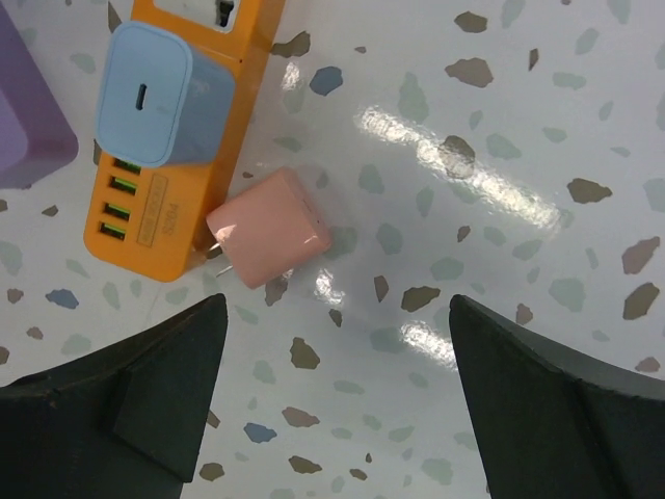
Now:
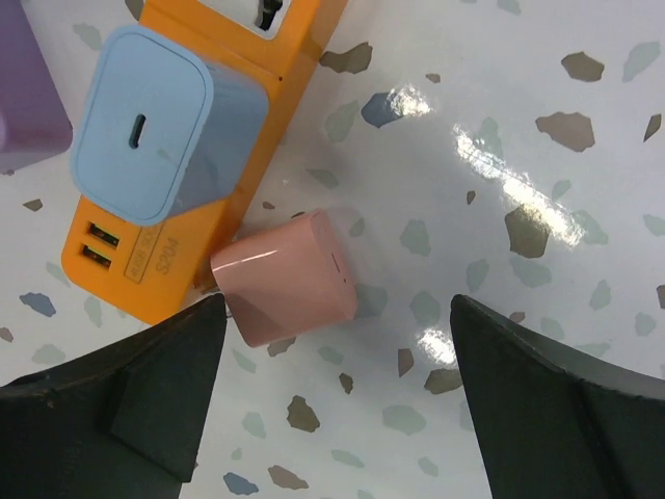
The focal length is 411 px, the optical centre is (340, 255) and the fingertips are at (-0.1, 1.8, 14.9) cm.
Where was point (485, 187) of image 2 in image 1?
[417, 128]
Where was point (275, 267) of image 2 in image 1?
[260, 216]
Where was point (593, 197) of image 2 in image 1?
[501, 120]
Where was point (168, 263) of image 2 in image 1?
[172, 225]
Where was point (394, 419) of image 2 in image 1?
[381, 342]
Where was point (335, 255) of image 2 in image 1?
[307, 201]
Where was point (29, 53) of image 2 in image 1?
[37, 83]
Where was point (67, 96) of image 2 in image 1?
[70, 114]
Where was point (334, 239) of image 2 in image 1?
[305, 191]
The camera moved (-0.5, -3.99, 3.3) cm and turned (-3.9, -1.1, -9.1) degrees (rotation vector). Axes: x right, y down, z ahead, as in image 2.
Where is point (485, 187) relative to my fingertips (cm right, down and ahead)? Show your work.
Match in image 1: (417, 128)
Lens distortion: small
Corrected for the turn = (417, 128) rotated by (3.9, 1.1, 9.1) degrees = (449, 111)
Parallax in y = 111 − 187 = -76 px
Pixels from centre = 111 − 255 = -144 px
Depth = (focal length × move down − pixels from centre × move ahead) / parallax = (411 × (-3.99) − (-144) × 3.3) / (-76) = (-1639.89 − (-475.2)) / (-76) = -1164.69 / (-76) = 15.3 cm
Right of the camera = (x − centre x) × depth / focal length = (485 − 340) × 15.3 / 411 = 5.4 cm
Down from the camera = (y − centre y) × depth / focal length = (187 − 255) × 15.3 / 411 = -2.5 cm
From the fingertips = (right, down, depth) − fingertips = (5.4, -2.5, 15.3) − (-0.1, 1.8, 14.9) = (5.5, -4.3, 0.4) cm
Between the fingers? no
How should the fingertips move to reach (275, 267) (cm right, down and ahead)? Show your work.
Match in image 1: (260, 216)
Lens distortion: small
Corrected for the turn = (260, 216) rotated by (3.9, 1.1, 9.1) degrees = (277, 176)
Parallax in y = 176 − 267 = -91 px
Pixels from centre = 176 − 255 = -79 px
Depth = (focal length × move down − pixels from centre × move ahead) / parallax = (411 × (-3.99) − (-79) × 3.3) / (-91) = (-1639.89 − (-260.7)) / (-91) = -1379.19 / (-91) = 15.2 cm
Right of the camera = (x − centre x) × depth / focal length = (275 − 340) × 15.2 / 411 = -2.4 cm
Down from the camera = (y − centre y) × depth / focal length = (267 − 255) × 15.2 / 411 = 0.4 cm
From the fingertips = (right, down, depth) − fingertips = (-2.4, 0.4, 15.2) − (-0.1, 1.8, 14.9) = (-2.3, -1.4, 0.3) cm
Between the fingers? maybe
